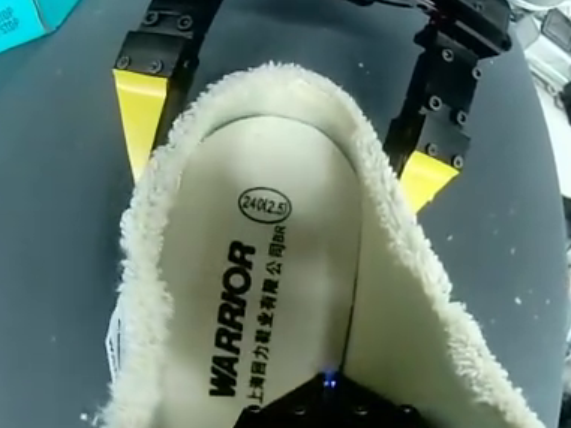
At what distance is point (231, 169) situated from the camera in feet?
0.343

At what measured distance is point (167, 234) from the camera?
9.4 cm

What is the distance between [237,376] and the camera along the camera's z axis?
9.1 cm

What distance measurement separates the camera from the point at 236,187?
0.104m

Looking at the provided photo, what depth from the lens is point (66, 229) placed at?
0.376ft

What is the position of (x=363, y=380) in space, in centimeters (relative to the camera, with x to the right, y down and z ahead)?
(2.5, 5.5, 9.2)

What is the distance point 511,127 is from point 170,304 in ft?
0.764

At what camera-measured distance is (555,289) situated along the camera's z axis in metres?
0.151

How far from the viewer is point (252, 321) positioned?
9.4cm

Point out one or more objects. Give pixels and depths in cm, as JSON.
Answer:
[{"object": "insole", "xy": [275, 304], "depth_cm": 9.6}]

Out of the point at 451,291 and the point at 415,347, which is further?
the point at 451,291

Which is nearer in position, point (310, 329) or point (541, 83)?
point (310, 329)

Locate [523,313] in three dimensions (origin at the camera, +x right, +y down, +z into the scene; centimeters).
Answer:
(13.9, 5.4, 14.1)

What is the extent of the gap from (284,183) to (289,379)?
65 millimetres

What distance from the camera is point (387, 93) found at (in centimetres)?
16.0

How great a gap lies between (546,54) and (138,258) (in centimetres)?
197.6

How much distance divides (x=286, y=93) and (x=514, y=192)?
0.513 feet

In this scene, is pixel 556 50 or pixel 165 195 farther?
pixel 556 50
